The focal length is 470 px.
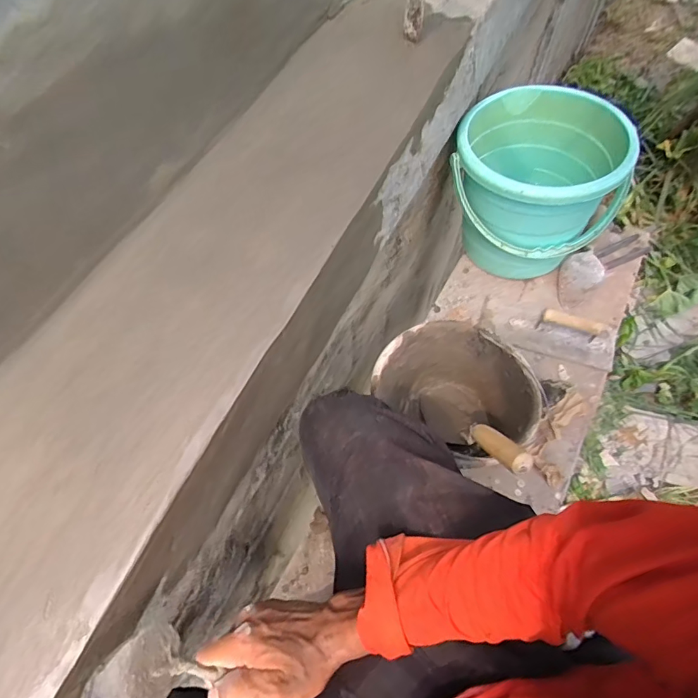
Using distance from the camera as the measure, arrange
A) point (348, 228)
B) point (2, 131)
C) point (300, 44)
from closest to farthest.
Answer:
point (2, 131) < point (348, 228) < point (300, 44)

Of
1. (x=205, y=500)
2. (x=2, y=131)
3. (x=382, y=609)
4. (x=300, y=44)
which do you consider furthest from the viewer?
(x=300, y=44)

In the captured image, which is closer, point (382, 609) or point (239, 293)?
point (382, 609)

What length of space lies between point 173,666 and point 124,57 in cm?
53.4

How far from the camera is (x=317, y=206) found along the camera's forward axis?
1.685 ft

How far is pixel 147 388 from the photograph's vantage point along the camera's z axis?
419 millimetres

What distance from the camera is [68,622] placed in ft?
1.15

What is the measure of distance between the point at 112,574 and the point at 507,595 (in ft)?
1.05

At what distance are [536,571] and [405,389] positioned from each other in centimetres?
50.0

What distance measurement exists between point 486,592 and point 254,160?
495mm

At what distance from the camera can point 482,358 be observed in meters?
0.81

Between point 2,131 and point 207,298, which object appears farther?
point 207,298

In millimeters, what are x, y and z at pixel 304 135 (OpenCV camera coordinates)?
(-52, -252, 553)

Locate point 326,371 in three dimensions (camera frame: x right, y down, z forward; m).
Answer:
(-0.038, 0.039, 0.802)

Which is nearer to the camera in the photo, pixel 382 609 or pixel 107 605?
pixel 107 605

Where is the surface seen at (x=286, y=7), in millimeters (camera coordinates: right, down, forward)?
(-73, -403, 554)

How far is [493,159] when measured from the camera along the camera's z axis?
1080mm

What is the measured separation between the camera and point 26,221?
37.3cm

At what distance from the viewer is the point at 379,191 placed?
0.57m

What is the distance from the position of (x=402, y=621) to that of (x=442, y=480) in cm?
16.9

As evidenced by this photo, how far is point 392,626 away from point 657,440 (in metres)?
2.24

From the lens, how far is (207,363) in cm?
43.4

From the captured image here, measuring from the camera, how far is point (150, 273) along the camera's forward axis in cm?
46.2
